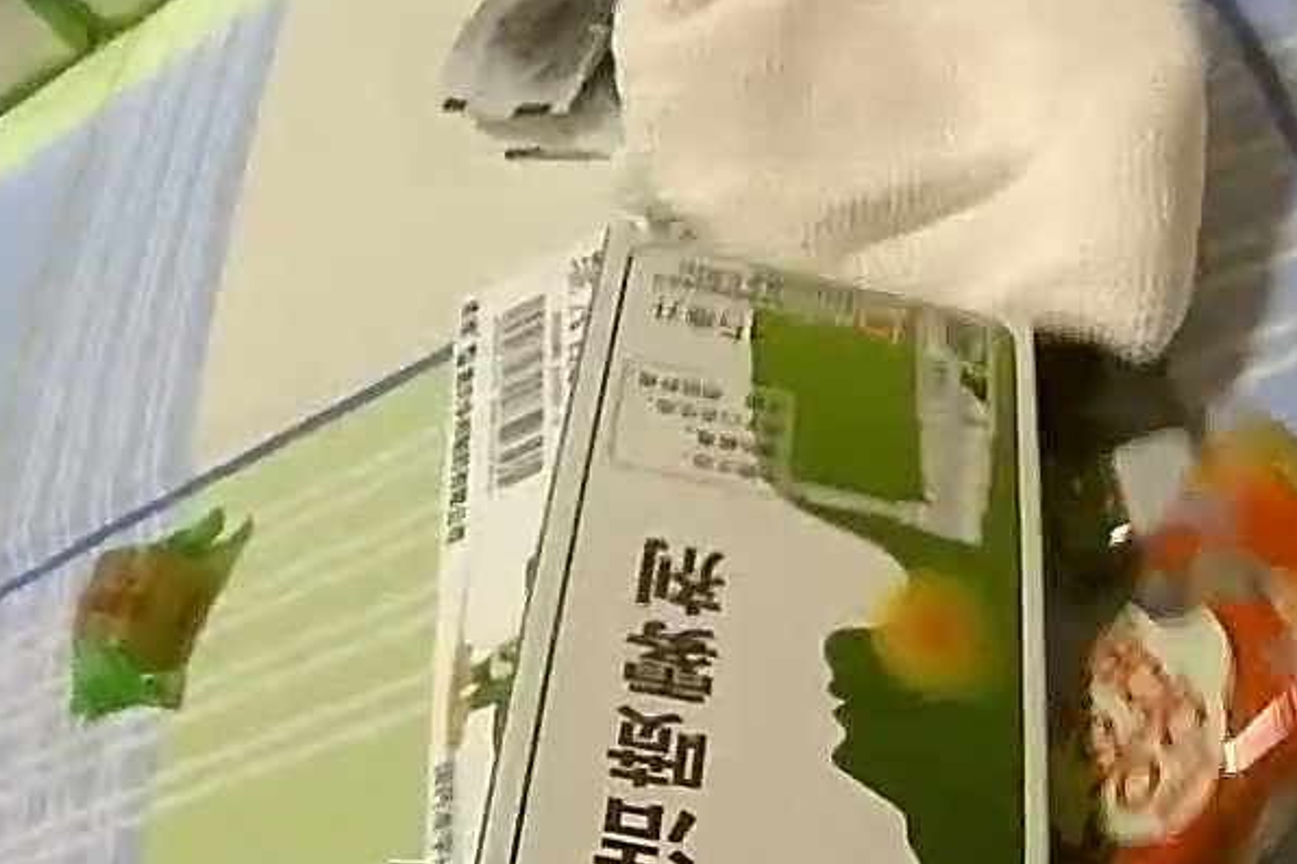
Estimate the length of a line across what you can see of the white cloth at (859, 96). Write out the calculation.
Physical size ≈ 8.2 cm
Edge pixels: (621, 96), (1204, 96)
Apparent size = 1204 - 621 = 583 px
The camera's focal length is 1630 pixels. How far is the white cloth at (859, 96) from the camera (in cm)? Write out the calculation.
Depth = focal length × physical size / apparent size = 1630 × 8.2 / 583 = 22.9 cm
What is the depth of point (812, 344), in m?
0.190
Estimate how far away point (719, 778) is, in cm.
13.9
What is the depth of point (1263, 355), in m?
0.215
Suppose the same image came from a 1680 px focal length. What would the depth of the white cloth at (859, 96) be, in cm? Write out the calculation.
Depth = focal length × physical size / apparent size = 1680 × 8.2 / 583 = 23.6 cm
